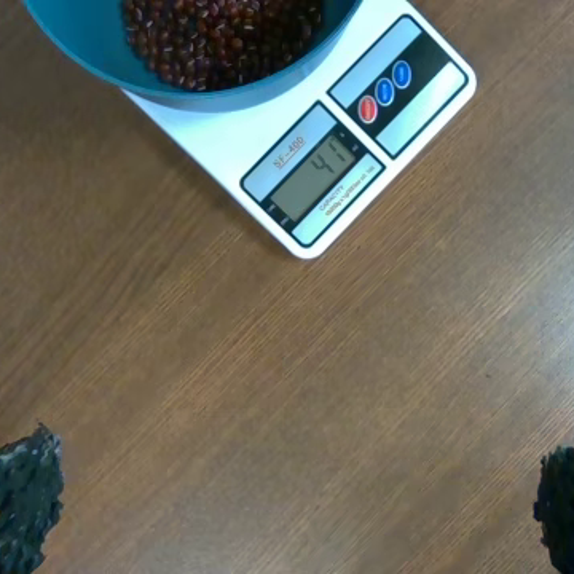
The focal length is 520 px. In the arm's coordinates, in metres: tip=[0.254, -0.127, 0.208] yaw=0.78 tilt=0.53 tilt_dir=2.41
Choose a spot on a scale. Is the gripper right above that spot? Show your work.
Scale: pixel (305, 153)
Spot straight below the gripper: (318, 371)
Error right in the picture ≈ -0.008 m
Error up in the picture ≈ 0.127 m
Picture right, in the arm's axes = (cos(yaw), sin(yaw)) = (cos(0.78), sin(0.78)) = (0.711, 0.703)
Picture up, in the arm's axes = (-sin(yaw), cos(yaw)) = (-0.703, 0.711)
Move = error right × picture right + error up × picture up = -0.008 × (0.711, 0.703) + 0.127 × (-0.703, 0.711) = (-0.095, 0.085) m
New position = tip + move = (0.254, -0.127) + (-0.095, 0.085) = (0.159, -0.042) m
Length of the move = √((-0.095)² + 0.085²) = 0.127 m
Lined up (within 0.02 m)? 0.127 ≥ 0.02, so no
